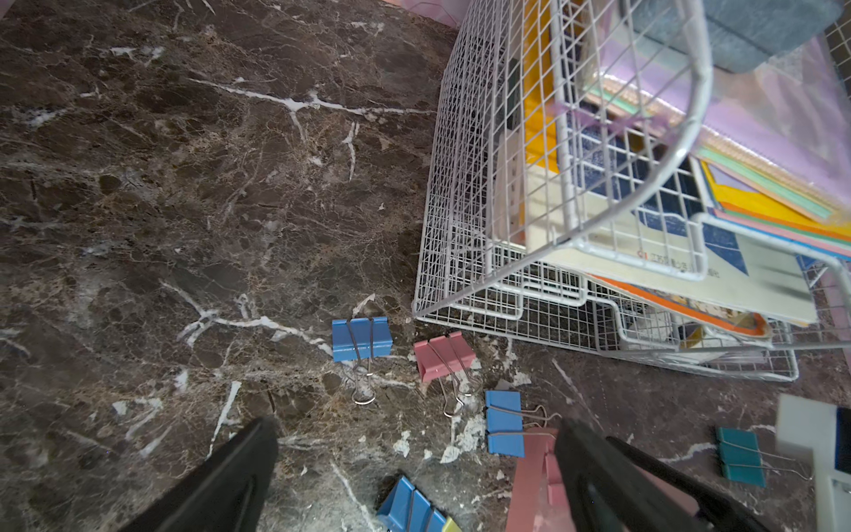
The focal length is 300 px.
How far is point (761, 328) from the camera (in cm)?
18.3
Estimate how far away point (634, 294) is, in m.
0.174
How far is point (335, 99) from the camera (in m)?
0.339
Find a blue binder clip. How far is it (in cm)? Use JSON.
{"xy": [406, 512], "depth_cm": 23.2}
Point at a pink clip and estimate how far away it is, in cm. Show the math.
Position in the image: (444, 348)
Edges: (417, 363), (470, 347)
Span in pixels = sqrt((470 - 417)^2 + (363 - 347)^2) = 55 px
Real span ≈ 5.2 cm
Depth = focal length * real span / span in pixels = 300 * 5.2 / 55 = 28.4 cm
